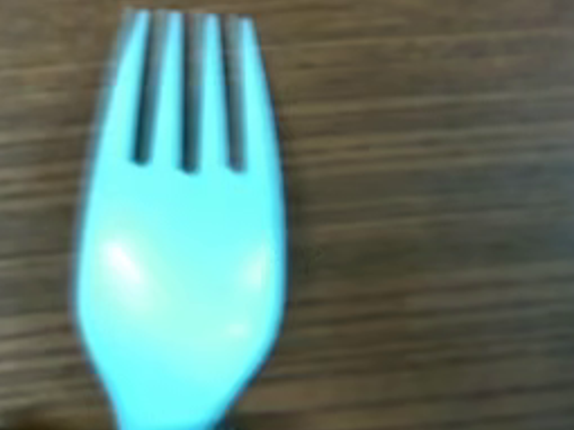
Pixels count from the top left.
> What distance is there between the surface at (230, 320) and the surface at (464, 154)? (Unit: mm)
45
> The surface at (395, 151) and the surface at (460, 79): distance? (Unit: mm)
15
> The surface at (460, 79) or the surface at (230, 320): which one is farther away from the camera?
surface at (460, 79)
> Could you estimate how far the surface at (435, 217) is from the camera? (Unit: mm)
113
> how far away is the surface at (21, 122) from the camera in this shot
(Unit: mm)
98
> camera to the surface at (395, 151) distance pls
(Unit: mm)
112
